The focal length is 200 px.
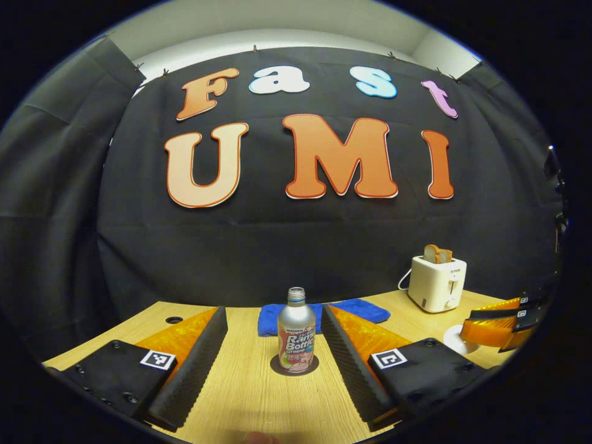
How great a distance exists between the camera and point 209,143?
513 millimetres

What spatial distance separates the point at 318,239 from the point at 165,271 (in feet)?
1.495

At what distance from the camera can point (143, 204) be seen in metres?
0.467

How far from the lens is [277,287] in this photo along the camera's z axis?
20.49 inches

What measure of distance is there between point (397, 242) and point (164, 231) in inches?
27.15

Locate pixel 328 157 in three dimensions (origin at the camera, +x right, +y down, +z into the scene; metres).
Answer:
(0.095, -0.200, 0.514)

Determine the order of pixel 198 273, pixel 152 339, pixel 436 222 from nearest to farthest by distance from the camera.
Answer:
1. pixel 152 339
2. pixel 198 273
3. pixel 436 222

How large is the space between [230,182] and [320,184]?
24.2 centimetres

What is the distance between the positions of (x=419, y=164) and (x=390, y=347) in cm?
64.8

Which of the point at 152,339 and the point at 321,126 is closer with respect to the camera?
the point at 152,339

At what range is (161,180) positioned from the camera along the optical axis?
1.587 feet

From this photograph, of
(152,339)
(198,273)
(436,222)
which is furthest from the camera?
(436,222)

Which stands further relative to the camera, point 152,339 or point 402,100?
point 402,100

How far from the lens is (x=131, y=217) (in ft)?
1.484

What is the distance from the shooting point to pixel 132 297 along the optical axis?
1.429 feet

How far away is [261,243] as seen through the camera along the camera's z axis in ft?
1.670

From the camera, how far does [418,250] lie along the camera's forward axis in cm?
55.7

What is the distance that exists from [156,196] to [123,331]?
44.6 cm

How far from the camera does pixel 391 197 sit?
0.529 metres

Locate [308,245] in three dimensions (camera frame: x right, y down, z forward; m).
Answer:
(0.034, 0.069, 0.519)

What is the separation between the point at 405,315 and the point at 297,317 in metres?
0.371

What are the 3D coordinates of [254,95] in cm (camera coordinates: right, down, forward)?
(-12.2, -49.7, 54.1)
